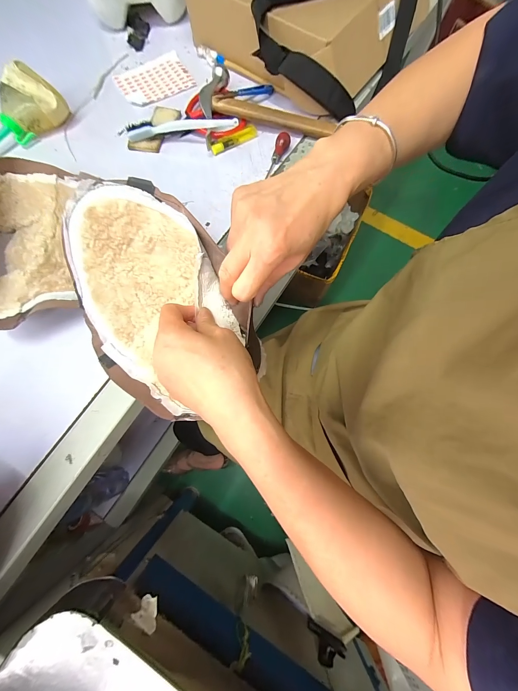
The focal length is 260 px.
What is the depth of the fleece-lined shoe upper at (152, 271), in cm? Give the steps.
Edges: (75, 192), (198, 417)
Real span ≈ 28.6 cm
Apparent span = √((198 − 75)² + (417 − 192)²) = 256 px
Depth = focal length × real span / apparent span = 260 × 28.6 / 256 = 29.0 cm
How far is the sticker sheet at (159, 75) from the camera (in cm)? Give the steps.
Edges: (122, 95), (186, 68)
Real span ≈ 11.8 cm
Apparent span = √((186 − 122)² + (95 − 68)²) = 69 px
Depth = focal length × real span / apparent span = 260 × 11.8 / 69 = 44.5 cm
